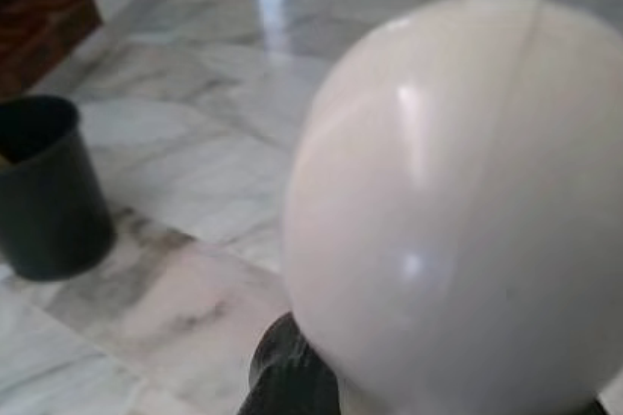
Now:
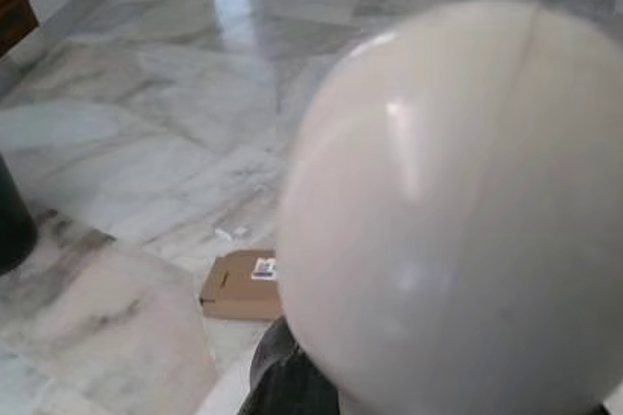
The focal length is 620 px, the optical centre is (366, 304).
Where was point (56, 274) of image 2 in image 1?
[138, 274]
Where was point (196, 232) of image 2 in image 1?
[276, 234]
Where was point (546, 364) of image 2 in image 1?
on the gripper
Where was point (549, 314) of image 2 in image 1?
moved
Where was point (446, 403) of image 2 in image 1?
moved
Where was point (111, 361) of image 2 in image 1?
[202, 363]
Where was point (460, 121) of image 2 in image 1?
moved
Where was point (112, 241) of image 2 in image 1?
[192, 241]
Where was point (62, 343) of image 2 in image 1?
[151, 343]
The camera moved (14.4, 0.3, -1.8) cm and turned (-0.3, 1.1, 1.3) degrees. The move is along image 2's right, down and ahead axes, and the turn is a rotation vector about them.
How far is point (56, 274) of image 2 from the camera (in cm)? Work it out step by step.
Match in image 1: (138, 274)
Lens distortion: small
With the camera's turn undone = (138, 274) rotated by (0.3, -1.1, -1.3) degrees = (124, 276)
Shift in x = 124 - 56 = 68 px
Pixels from centre = 124 - 366 = -242 px
Depth = (focal length × move right - pixels from centre × move ahead) / shift = (620 × 14.4 - (-242) × (-1.8)) / 68 = (8928 - 435.6) / 68 = 8492.4 / 68 = 124.9 cm
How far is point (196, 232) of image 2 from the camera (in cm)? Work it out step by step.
Match in image 1: (276, 234)
Lens distortion: small
With the camera's turn undone = (276, 234) rotated by (0.3, -1.1, -1.3) degrees = (262, 233)
Shift in x = 262 - 196 = 66 px
Pixels from centre = 262 - 366 = -104 px
Depth = (focal length × move right - pixels from centre × move ahead) / shift = (620 × 14.4 - (-104) × (-1.8)) / 66 = (8928 - 187.2) / 66 = 8740.8 / 66 = 132.4 cm
